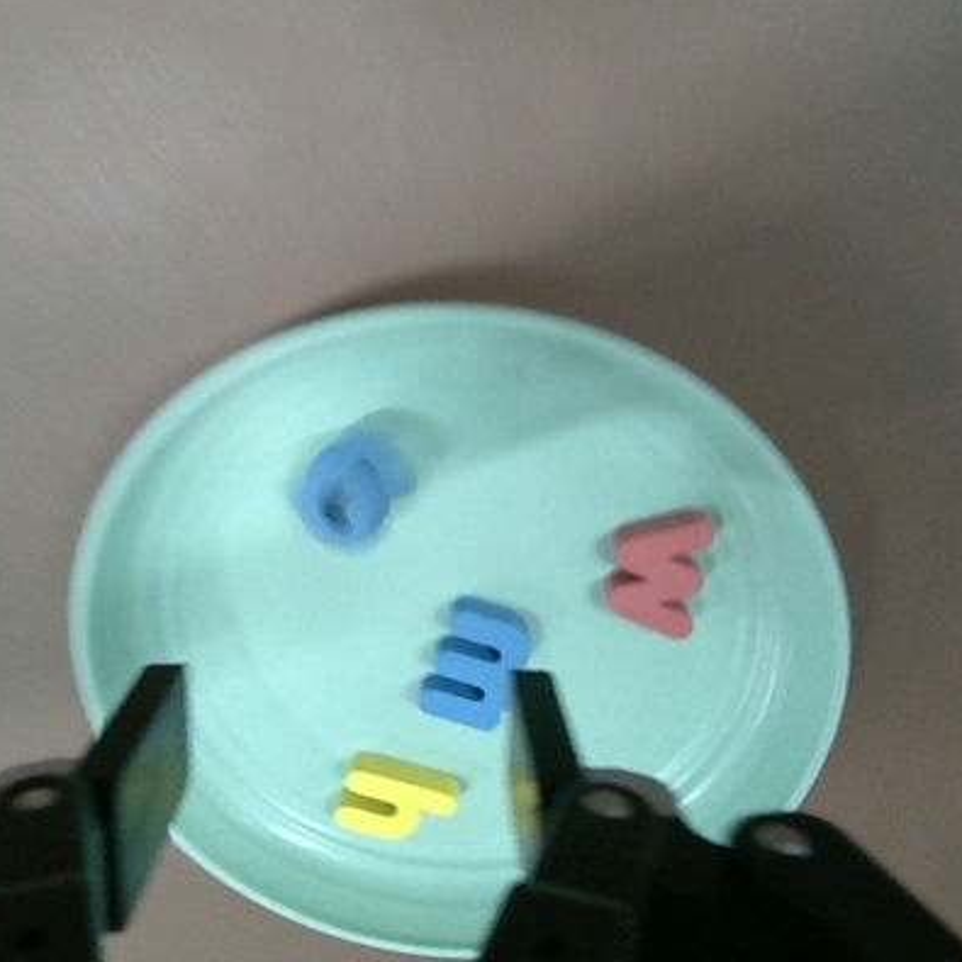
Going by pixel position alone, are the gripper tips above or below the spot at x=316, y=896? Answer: In the photo, the gripper tips are above the spot at x=316, y=896.
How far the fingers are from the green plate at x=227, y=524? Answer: 4.2 inches, roughly.
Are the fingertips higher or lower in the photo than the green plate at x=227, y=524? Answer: In the photo, the fingertips appear lower than the green plate at x=227, y=524.
